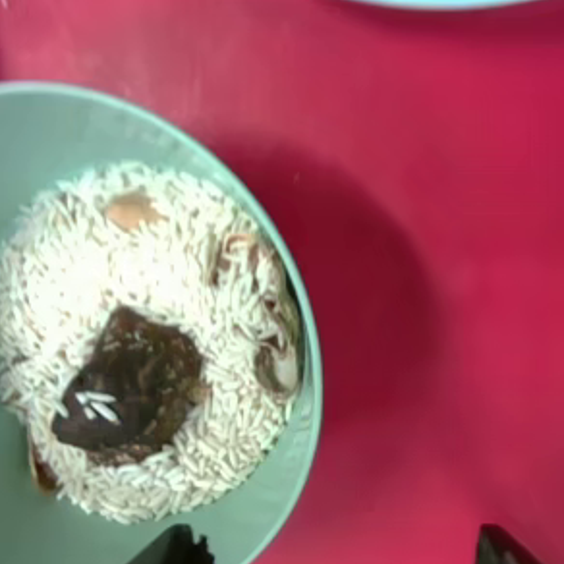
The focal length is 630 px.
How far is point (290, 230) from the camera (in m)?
0.168
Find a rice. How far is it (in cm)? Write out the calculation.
Position in the image: (76, 267)
Endpoints: (99, 169), (165, 514)
Span in pixels = √((165 - 99)² + (514 - 169)²) = 351 px
Real span ≈ 9.2 cm
Depth = focal length × real span / span in pixels = 630 × 9.2 / 351 = 16.5 cm
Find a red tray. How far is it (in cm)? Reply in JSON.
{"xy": [441, 141], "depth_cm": 15.8}
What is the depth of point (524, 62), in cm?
15.1
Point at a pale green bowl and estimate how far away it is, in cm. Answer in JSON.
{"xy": [6, 138], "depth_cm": 13.9}
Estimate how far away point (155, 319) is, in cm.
16.1
